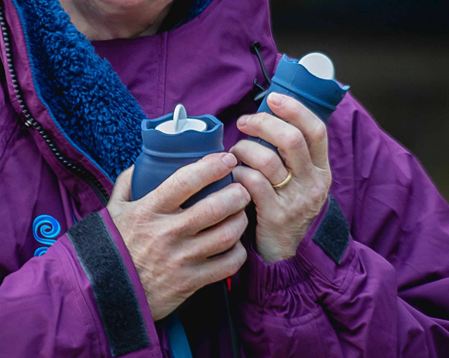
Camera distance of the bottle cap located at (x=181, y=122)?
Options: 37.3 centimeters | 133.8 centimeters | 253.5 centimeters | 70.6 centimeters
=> 70.6 centimeters
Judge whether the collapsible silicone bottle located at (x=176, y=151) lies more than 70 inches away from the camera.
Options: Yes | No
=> No
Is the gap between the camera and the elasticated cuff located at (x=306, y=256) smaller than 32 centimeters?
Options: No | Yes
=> No
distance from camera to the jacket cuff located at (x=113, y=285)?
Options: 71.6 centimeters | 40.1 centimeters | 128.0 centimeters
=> 71.6 centimeters
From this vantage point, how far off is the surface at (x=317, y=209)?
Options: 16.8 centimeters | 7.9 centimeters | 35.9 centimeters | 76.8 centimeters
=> 76.8 centimeters
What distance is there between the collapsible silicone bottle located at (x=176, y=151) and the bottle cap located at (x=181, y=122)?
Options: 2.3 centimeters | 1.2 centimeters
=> 2.3 centimeters
